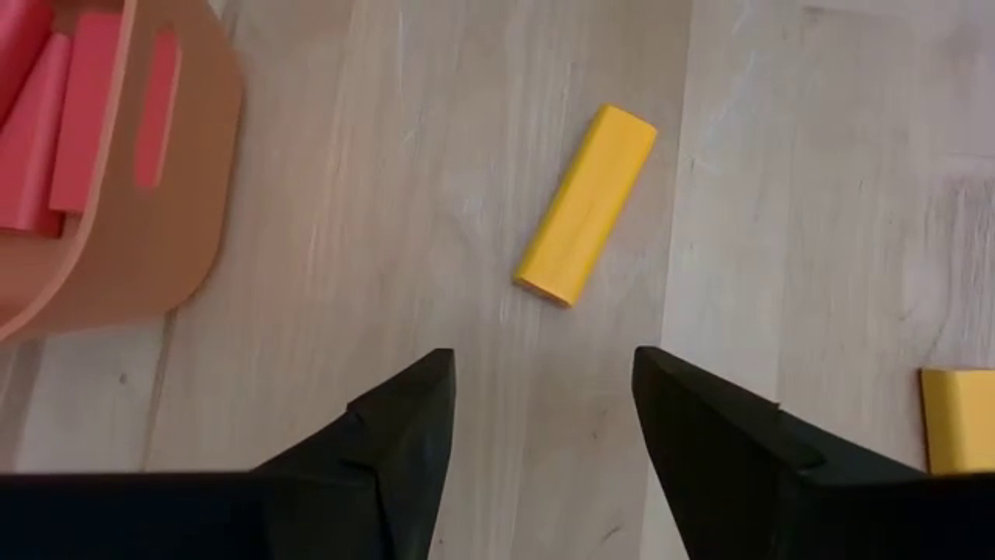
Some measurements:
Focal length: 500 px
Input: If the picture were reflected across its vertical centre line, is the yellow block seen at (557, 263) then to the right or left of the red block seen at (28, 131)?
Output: Left.
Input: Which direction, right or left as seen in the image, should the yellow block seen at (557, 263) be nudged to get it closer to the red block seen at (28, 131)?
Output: Left.
